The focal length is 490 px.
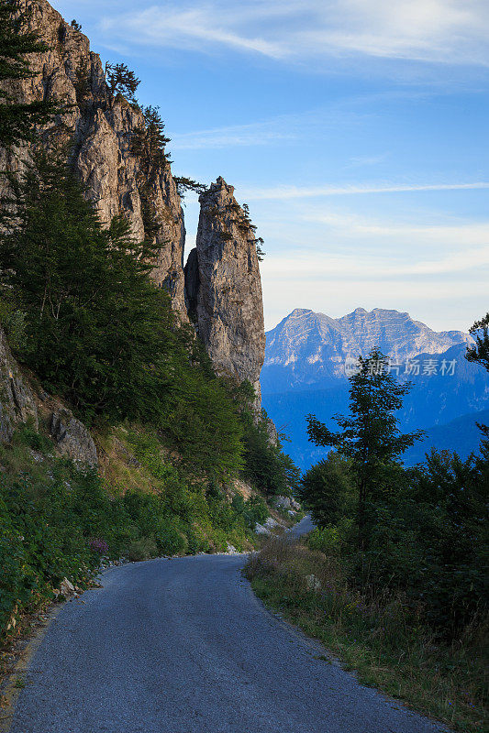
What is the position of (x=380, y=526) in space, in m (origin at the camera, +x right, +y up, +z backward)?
(3.23, -3.80, -11.65)

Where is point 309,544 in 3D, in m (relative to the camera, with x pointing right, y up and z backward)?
(3.55, -9.73, -26.73)

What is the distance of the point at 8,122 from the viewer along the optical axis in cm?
1390

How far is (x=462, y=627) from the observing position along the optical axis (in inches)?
328

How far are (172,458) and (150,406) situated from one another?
563 inches

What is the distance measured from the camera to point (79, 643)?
23.7 feet

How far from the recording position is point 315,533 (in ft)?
115

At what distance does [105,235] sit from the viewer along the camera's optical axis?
27828 mm

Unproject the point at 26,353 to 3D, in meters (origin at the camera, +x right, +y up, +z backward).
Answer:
(-10.26, 0.63, -23.03)

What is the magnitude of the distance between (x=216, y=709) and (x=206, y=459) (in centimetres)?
3702

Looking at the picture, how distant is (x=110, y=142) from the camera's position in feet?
200

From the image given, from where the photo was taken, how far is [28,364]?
2389 cm

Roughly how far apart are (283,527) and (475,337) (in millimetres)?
58198

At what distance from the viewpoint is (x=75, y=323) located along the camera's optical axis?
24.5 m

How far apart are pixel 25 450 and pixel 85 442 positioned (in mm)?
5579

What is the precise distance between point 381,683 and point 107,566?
37.1ft

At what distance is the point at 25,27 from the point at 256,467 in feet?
200

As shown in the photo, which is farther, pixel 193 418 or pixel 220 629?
pixel 193 418

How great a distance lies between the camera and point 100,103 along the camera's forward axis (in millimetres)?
64500

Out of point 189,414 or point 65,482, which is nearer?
point 65,482

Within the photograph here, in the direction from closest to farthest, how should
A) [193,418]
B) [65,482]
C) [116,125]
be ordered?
[65,482], [193,418], [116,125]

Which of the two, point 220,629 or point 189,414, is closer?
point 220,629

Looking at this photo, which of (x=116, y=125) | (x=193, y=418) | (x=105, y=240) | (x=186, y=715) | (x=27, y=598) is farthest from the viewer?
(x=116, y=125)
